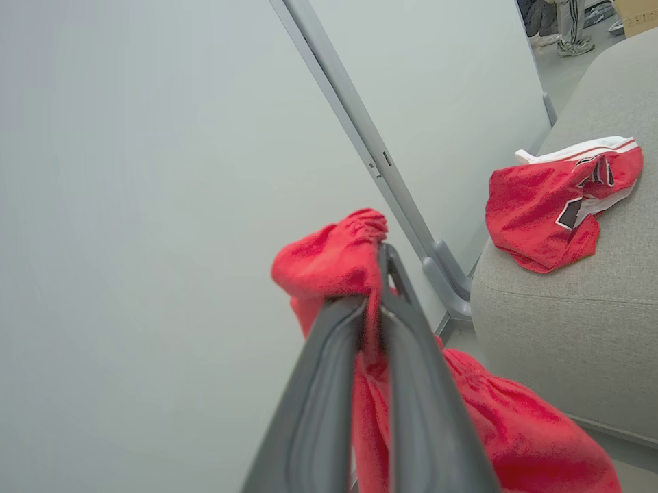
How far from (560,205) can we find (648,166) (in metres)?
0.172

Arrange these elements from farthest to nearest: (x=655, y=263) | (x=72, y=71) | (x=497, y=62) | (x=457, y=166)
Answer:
(x=497, y=62) → (x=457, y=166) → (x=72, y=71) → (x=655, y=263)

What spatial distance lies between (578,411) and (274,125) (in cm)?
62.3

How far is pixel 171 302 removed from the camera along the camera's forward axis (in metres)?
0.459

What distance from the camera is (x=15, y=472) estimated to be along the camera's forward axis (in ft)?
1.203

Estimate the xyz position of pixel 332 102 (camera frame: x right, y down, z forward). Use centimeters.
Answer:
(0.9, -26.9, 60.9)

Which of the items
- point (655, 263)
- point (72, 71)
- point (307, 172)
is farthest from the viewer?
point (307, 172)

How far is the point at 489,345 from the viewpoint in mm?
509

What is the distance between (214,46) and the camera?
481 mm

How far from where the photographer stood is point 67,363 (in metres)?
0.396

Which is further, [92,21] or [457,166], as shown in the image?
[457,166]

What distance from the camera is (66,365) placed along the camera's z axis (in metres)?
0.395

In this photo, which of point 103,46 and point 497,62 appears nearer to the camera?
point 103,46

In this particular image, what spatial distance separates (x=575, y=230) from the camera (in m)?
0.389

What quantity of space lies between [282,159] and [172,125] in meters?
0.165

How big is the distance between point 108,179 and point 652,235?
64.5 centimetres

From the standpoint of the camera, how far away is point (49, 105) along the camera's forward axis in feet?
1.237

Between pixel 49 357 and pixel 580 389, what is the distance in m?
0.639

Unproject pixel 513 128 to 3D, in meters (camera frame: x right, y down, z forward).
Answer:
(0.586, -0.376, 0.983)

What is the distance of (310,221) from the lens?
58.2cm

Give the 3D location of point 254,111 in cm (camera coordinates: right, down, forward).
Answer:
(-11.4, -21.1, 52.1)

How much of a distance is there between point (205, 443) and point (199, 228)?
0.991ft
